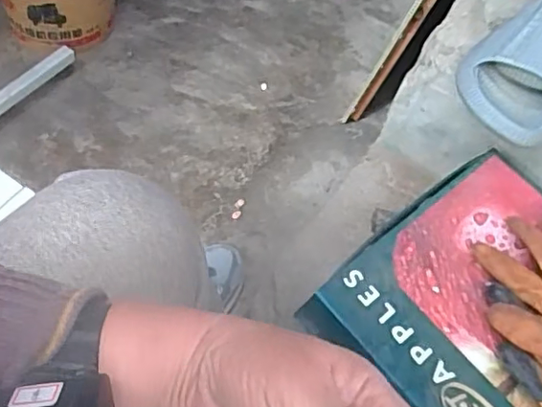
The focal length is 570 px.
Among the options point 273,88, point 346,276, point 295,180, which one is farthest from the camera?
point 273,88

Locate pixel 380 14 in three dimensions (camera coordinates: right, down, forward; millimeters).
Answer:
(220, -405, 1303)

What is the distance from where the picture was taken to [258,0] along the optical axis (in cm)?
127.0

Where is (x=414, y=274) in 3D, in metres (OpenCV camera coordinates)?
(0.137, 0.072, 0.621)

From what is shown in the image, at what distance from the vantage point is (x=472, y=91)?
643mm

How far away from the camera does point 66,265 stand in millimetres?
360

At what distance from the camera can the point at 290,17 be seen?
49.76 inches

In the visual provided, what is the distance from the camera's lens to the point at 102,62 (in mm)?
1109

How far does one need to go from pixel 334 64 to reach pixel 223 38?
229mm

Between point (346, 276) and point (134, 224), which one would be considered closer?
point (134, 224)

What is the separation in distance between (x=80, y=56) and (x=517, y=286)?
0.89 meters

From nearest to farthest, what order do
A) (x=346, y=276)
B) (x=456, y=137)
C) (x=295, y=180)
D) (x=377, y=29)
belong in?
(x=346, y=276) → (x=456, y=137) → (x=295, y=180) → (x=377, y=29)

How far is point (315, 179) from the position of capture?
3.311 ft

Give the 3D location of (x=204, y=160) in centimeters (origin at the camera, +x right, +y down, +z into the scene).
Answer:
(-12.3, -7.7, 100.8)

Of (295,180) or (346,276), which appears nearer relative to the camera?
(346,276)

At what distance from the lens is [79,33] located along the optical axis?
1051 millimetres

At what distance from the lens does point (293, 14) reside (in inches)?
50.15

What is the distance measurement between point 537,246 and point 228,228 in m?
0.46

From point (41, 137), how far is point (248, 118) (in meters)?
0.38

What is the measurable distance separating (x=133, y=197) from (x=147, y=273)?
0.181ft

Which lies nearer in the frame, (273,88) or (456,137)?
(456,137)

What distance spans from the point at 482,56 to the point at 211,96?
1.846ft

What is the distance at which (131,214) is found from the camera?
38.8 centimetres
